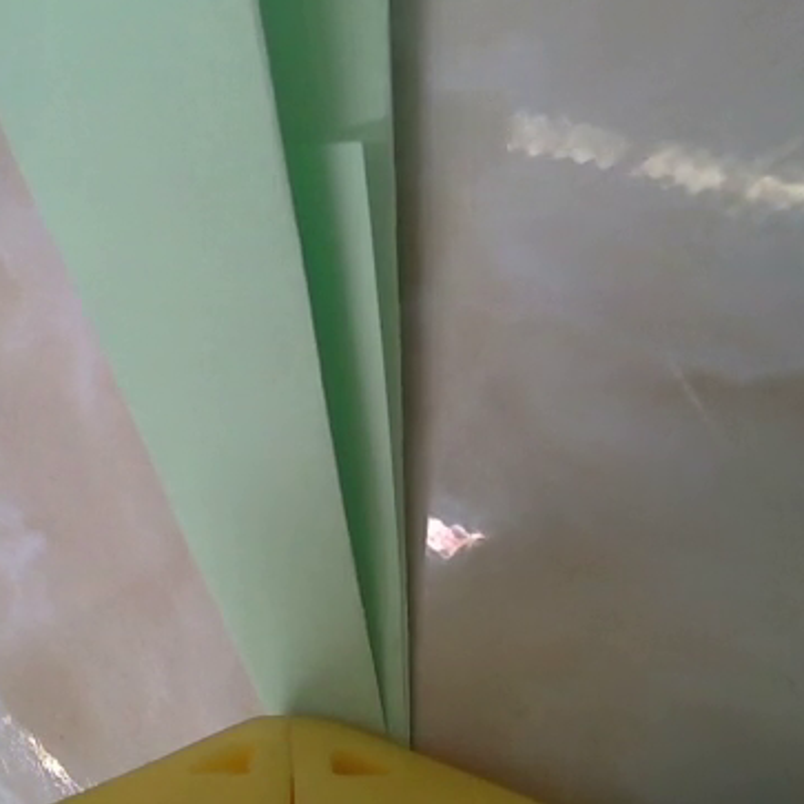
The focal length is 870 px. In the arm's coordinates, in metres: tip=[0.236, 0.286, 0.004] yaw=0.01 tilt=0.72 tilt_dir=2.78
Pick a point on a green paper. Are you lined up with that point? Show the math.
Green paper: pixel (105, 3)
Spot straight below the gripper: (301, 761)
Gap right in the image ~ -0.011 m
Gap up in the image ~ 0.075 m
Image right, in the arm's axes = (cos(yaw), sin(yaw)) = (cos(0.01), sin(0.01)) = (1.000, 0.010)
Image up, in the arm's axes = (-sin(yaw), cos(yaw)) = (-0.010, 1.000)
Move = gap right * image right + gap up * image up = -0.011 * (1.000, 0.010) + 0.075 * (-0.010, 1.000) = (-0.012, 0.075) m
New position = tip + move = (0.236, 0.286) + (-0.012, 0.075) = (0.224, 0.361) m
Distance to move = sqrt((-0.012)**2 + 0.075**2) = 0.076 m
Lined up (within 0.02 m)? 0.076 >= 0.02, so no
